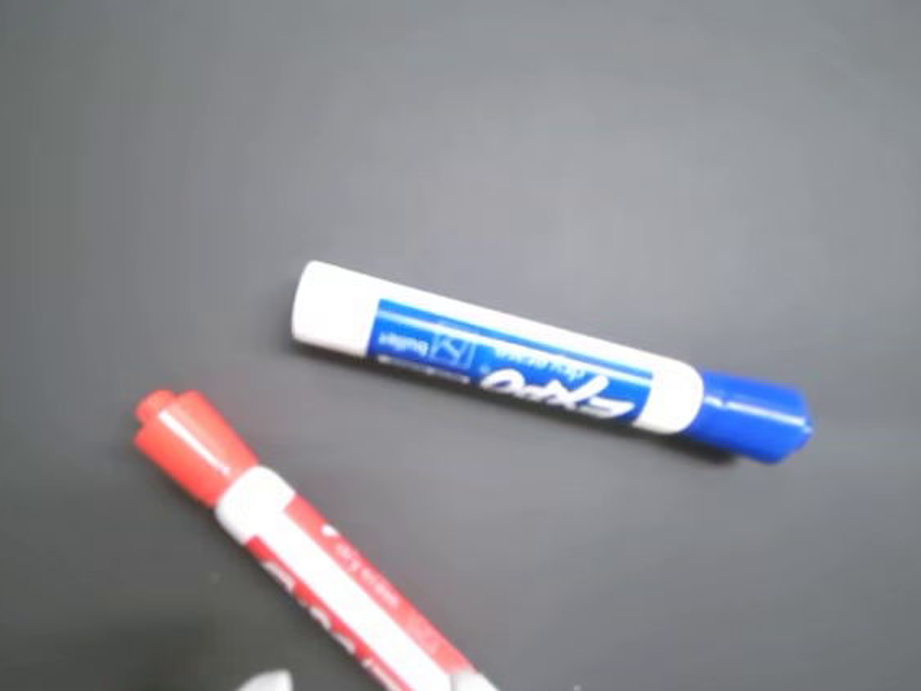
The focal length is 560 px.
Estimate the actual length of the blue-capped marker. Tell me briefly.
Approximately 4.7 inches.

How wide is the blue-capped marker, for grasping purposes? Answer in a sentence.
I'd say 0.7 inches.

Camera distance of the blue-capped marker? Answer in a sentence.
The depth is 4.9 inches.

